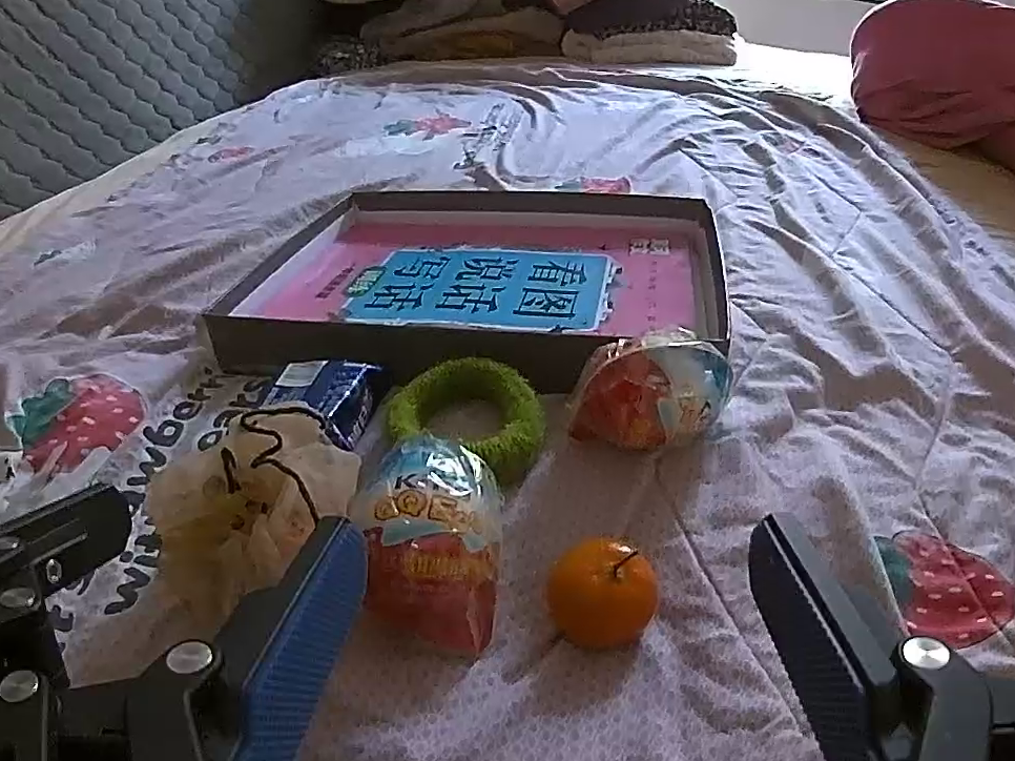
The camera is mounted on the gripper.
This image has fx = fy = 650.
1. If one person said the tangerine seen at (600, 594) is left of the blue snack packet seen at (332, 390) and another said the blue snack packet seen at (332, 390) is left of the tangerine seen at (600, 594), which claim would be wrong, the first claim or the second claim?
the first claim
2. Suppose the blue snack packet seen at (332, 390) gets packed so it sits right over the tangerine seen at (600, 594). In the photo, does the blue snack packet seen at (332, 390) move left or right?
right
